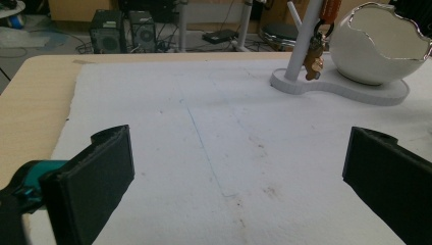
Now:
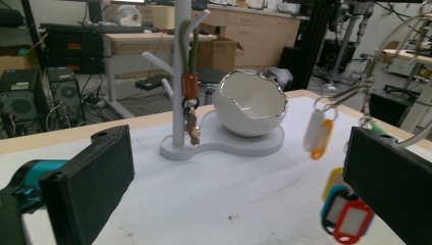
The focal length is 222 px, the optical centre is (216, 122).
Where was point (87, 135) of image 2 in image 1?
[194, 59]
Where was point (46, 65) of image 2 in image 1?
[125, 10]
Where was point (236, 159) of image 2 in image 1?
[353, 103]
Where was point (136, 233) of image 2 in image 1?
[265, 146]
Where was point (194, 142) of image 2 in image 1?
[311, 77]
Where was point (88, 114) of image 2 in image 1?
hidden
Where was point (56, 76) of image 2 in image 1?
[137, 18]
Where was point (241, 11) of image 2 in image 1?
out of view
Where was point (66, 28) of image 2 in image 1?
out of view
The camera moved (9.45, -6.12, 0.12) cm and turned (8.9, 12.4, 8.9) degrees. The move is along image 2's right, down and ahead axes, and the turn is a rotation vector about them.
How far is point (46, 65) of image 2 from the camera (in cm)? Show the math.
Match in image 1: (125, 10)
Lens distortion: small
With the camera's turn undone = (125, 10) rotated by (-8.9, -12.4, -8.9) degrees = (55, 59)
Disparity in x = 55 - 46 = 9 px, too small to triangulate
Depth by eye ~ 225.3 cm
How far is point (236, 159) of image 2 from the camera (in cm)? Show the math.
Match in image 1: (353, 103)
Lens distortion: small
With the camera's turn undone = (353, 103) rotated by (-8.9, -12.4, -8.9) degrees = (292, 122)
Disparity in x = 292 - 236 = 56 px
Pixels from centre = 292 - 216 = 76 px
Depth = (focal length * move right - pixels from centre * move ahead) / disparity = (222 * 9.45 - 76 * 0.12) / 56 = (2097.9 - 9.12) / 56 = 2088.78 / 56 = 37.3 cm
